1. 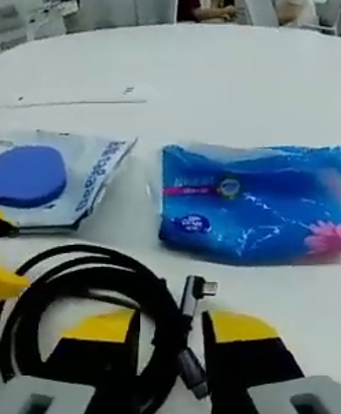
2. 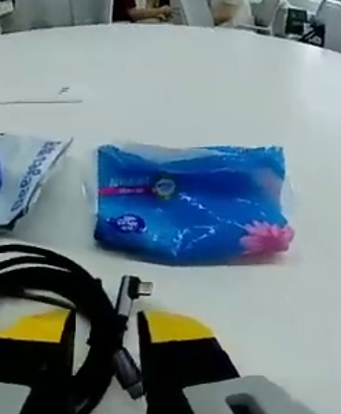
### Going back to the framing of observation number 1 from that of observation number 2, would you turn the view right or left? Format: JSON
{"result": "left"}

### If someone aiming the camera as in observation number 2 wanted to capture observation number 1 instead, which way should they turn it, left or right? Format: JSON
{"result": "left"}

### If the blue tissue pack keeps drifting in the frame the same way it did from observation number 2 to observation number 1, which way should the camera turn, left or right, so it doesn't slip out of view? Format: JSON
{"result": "right"}

